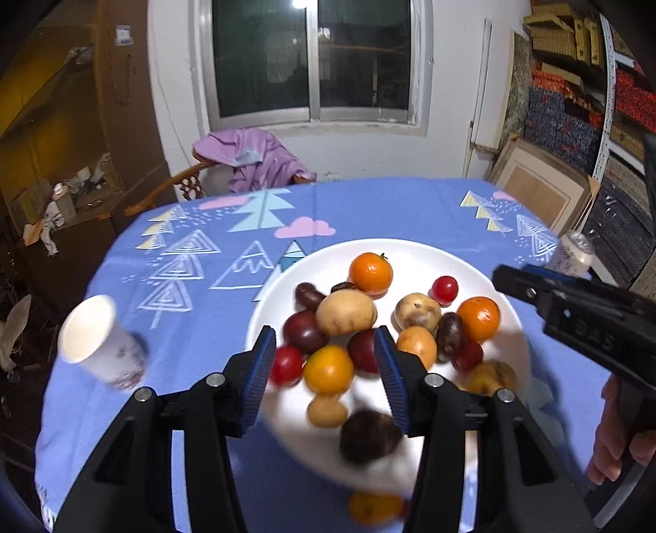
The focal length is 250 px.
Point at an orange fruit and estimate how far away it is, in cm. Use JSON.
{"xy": [370, 272], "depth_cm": 24.0}
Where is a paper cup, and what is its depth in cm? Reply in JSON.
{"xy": [124, 365], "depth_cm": 16.0}
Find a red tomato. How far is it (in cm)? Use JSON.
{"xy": [288, 363], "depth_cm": 17.3}
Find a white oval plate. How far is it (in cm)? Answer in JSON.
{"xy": [417, 265], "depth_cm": 27.9}
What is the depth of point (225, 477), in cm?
4.0
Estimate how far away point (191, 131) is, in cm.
99.4
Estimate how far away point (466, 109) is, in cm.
100.5
